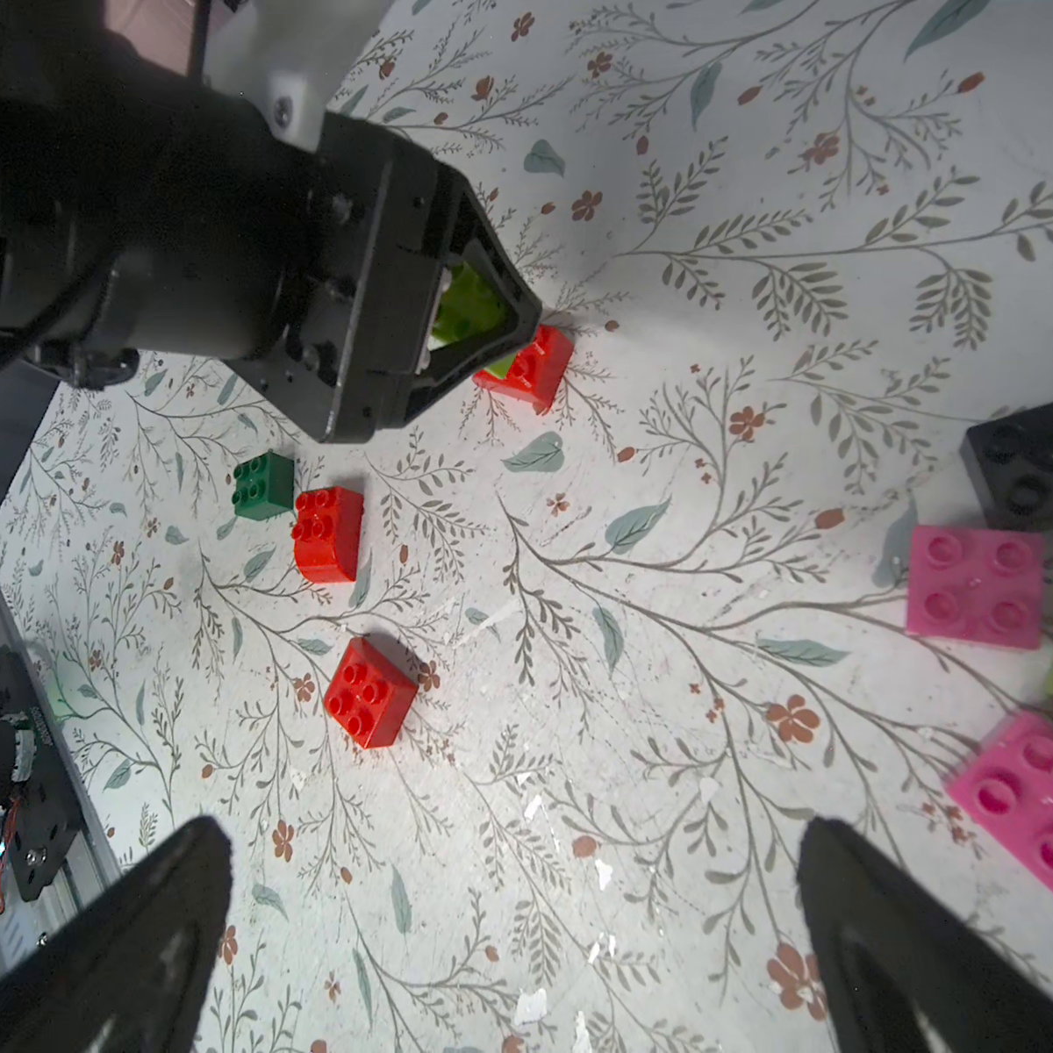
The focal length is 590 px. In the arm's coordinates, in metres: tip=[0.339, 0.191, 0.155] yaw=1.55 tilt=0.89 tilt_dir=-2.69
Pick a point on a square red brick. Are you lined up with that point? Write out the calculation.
Square red brick: at (371, 693)
Spot straight below the gripper: (714, 777)
Gap right in the picture ≈ -0.152 m
Gap up in the picture ≈ 0.028 m
Picture right, in the arm's axes = (cos(yaw), sin(yaw)) = (cos(1.55), sin(1.55)) = (0.021, 1.000)
Picture up, in the arm's axes = (-sin(yaw), cos(yaw)) = (-1.000, 0.021)
Move = gap right × picture right + gap up × picture up = -0.152 × (0.021, 1.000) + 0.028 × (-1.000, 0.021) = (-0.031, -0.151) m
Target = tip + move = (0.339, 0.191) + (-0.031, -0.151) = (0.308, 0.040) m
Distance to move = √((-0.031)² + (-0.151)²) = 0.154 m
Lined up (within 0.02 m)? 0.154 ≥ 0.02, so no
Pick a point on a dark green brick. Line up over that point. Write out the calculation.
Dark green brick: at (263, 490)
Spot straight below the gripper: (714, 777)
Gap right in the picture ≈ -0.250 m
Gap up in the picture ≈ 0.139 m
Picture right, in the arm's axes = (cos(yaw), sin(yaw)) = (cos(1.55), sin(1.55)) = (0.021, 1.000)
Picture up, in the arm's axes = (-sin(yaw), cos(yaw)) = (-1.000, 0.021)
Move = gap right × picture right + gap up × picture up = -0.250 × (0.021, 1.000) + 0.139 × (-1.000, 0.021) = (-0.144, -0.247) m
Target = tip + move = (0.339, 0.191) + (-0.144, -0.247) = (0.195, -0.056) m
Distance to move = √((-0.144)² + (-0.247)²) = 0.286 m
Already lined up (within 0.02 m)? 0.286 ≥ 0.02, so no
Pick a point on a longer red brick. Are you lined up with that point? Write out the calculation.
Longer red brick: at (330, 535)
Spot straight below the gripper: (714, 777)
Gap right in the picture ≈ -0.190 m
Gap up in the picture ≈ 0.104 m
Picture right, in the arm's axes = (cos(yaw), sin(yaw)) = (cos(1.55), sin(1.55)) = (0.021, 1.000)
Picture up, in the arm's axes = (-sin(yaw), cos(yaw)) = (-1.000, 0.021)
Move = gap right × picture right + gap up × picture up = -0.190 × (0.021, 1.000) + 0.104 × (-1.000, 0.021) = (-0.108, -0.188) m
Target = tip + move = (0.339, 0.191) + (-0.108, -0.188) = (0.231, 0.003) m
Distance to move = √((-0.108)² + (-0.188)²) = 0.217 m
Lined up (within 0.02 m)? 0.217 ≥ 0.02, so no
